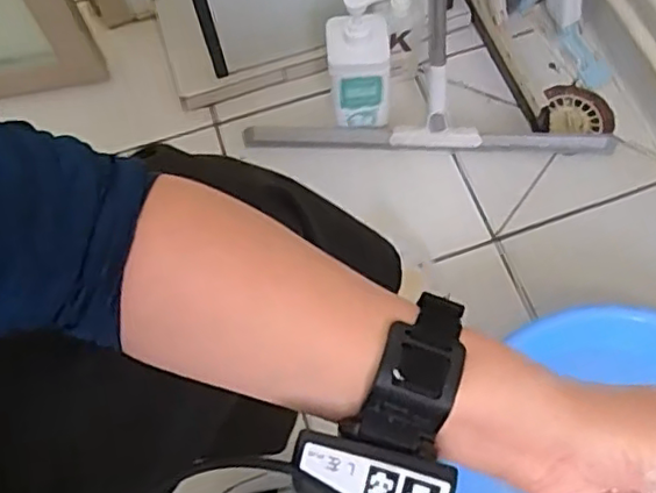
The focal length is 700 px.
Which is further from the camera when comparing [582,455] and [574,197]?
[574,197]

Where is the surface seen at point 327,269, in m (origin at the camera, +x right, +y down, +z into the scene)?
(0.000, 0.010, 0.309)

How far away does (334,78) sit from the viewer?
0.854 meters

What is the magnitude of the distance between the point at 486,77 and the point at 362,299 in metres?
0.778

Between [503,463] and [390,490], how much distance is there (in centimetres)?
5.5

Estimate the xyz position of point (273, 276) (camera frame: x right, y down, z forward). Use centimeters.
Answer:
(-2.3, 1.2, 30.1)

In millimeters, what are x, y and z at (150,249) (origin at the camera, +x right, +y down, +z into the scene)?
(-72, 1, 289)

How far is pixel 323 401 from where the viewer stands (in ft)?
1.025

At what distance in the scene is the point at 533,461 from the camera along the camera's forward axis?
11.86 inches

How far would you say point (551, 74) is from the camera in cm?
98.6

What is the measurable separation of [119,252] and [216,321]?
49 mm

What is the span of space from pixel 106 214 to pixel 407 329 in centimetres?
13.4

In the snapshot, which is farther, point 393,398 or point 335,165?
point 335,165

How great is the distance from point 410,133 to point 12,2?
0.551m

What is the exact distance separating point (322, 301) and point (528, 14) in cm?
87.3

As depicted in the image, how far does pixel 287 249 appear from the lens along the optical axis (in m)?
0.308

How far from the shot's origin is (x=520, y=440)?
0.984 feet

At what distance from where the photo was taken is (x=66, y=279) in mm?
276

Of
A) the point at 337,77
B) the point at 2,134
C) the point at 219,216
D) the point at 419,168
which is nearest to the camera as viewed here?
the point at 2,134

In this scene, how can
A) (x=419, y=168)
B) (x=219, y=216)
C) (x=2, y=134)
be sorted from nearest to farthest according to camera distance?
(x=2, y=134) < (x=219, y=216) < (x=419, y=168)

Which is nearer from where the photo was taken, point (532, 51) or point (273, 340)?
point (273, 340)

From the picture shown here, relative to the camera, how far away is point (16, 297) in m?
0.263

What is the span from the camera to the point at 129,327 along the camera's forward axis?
0.304 meters
